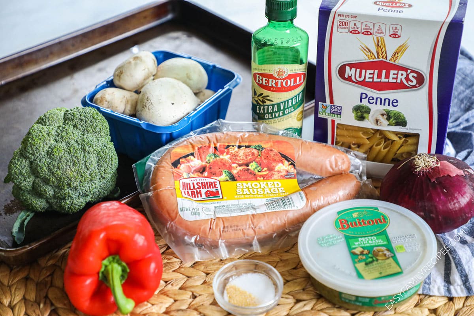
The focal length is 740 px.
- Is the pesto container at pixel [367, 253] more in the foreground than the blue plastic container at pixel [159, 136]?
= yep
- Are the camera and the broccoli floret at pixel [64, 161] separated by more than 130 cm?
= nope
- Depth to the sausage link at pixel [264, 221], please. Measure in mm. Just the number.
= 668
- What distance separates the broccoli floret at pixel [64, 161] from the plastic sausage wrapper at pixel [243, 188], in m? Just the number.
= 0.168
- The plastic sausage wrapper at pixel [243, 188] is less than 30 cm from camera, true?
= nope
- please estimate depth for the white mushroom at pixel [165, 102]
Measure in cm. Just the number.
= 75.0
